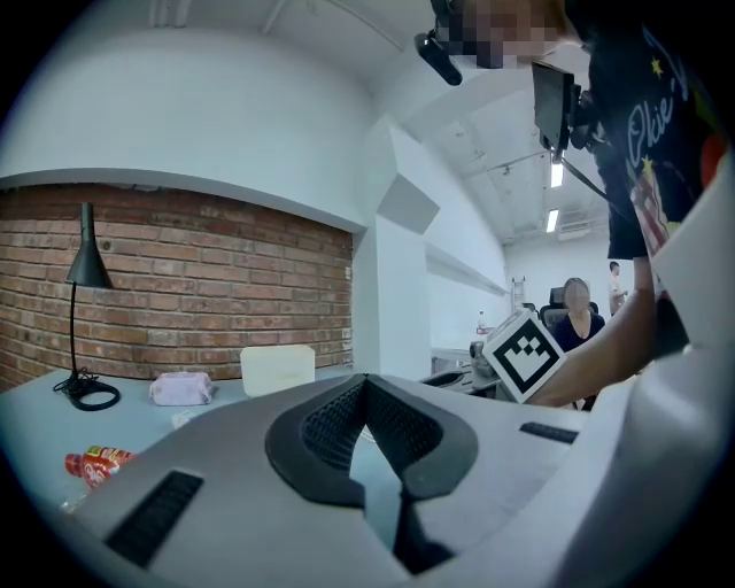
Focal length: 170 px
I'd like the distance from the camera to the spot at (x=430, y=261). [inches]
56.2in.
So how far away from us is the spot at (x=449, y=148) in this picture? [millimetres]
1779mm from the camera.
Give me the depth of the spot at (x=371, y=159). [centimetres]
Roughly 80.7cm.
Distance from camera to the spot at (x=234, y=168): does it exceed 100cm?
No
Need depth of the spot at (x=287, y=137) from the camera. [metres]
0.561m.
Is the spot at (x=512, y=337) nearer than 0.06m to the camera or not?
No
